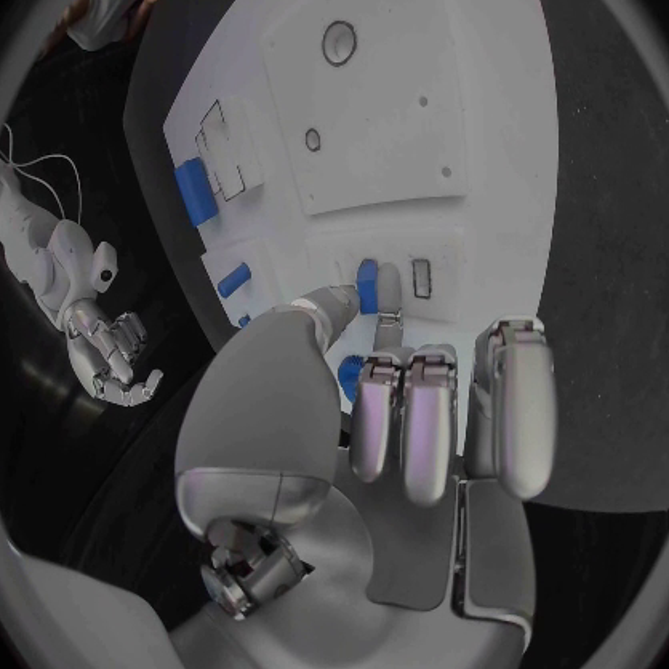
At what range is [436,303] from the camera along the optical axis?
0.133 meters

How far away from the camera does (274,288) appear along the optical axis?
0.231 metres

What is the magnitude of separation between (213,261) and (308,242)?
175 mm

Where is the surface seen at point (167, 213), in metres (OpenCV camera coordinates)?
(-0.325, -0.184, 0.327)

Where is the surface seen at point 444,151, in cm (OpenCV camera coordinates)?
(5.3, -7.2, 8.4)

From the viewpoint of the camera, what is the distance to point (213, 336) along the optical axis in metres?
0.523

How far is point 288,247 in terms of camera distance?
193mm

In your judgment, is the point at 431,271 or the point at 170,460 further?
the point at 170,460

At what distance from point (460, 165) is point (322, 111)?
0.081 meters

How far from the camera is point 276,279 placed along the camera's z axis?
228 mm

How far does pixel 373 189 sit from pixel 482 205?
6.2cm

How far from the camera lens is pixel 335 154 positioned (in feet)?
0.377

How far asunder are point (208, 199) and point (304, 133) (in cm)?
15.1

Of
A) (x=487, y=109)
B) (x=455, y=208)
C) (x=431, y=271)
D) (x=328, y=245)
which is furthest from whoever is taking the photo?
(x=328, y=245)

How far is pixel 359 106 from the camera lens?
0.092 m

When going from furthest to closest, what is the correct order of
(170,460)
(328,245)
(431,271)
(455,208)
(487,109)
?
(170,460) > (328,245) > (431,271) > (455,208) > (487,109)

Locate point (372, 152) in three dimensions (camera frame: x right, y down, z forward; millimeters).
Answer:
(20, -80, 103)

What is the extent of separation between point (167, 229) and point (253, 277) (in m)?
0.321

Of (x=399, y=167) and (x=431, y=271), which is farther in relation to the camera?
(x=431, y=271)

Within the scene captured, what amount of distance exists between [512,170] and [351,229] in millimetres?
104

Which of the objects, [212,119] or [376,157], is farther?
[212,119]

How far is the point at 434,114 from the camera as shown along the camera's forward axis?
0.077 meters

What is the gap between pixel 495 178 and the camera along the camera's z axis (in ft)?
0.267
